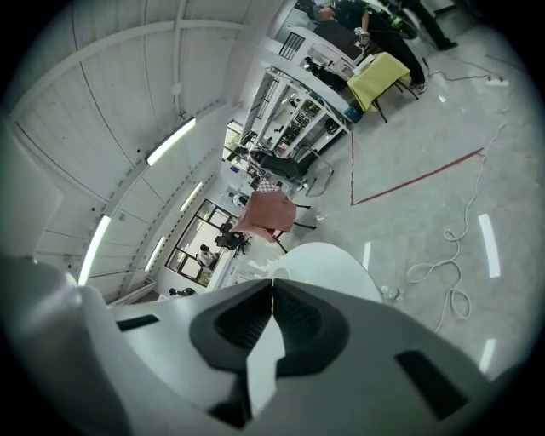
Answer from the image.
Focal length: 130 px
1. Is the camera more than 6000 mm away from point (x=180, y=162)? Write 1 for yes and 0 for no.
0
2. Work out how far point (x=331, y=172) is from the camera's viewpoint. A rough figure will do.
168 cm
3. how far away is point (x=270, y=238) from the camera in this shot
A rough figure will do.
153 cm
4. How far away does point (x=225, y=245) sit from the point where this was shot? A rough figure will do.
392 cm
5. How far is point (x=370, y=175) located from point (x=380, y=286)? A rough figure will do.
97 cm
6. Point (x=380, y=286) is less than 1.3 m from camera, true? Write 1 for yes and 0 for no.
1
